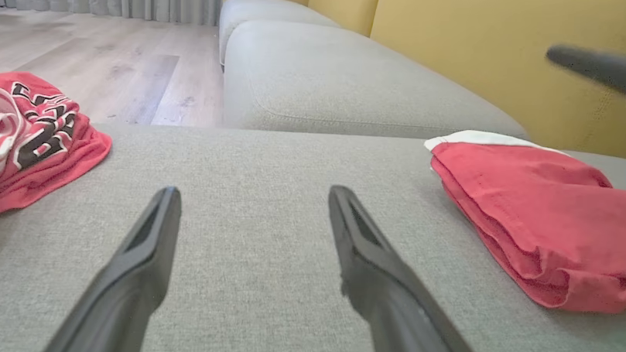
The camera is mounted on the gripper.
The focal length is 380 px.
closest between pixel <219, 278> and pixel <346, 240>: pixel <346, 240>
closest to lens, pixel <300, 278> or pixel <387, 264>: pixel <387, 264>
z offset pixel <299, 235> from pixel <364, 343>: 2.5 inches
pixel <566, 315> range from camera: 10.1 inches
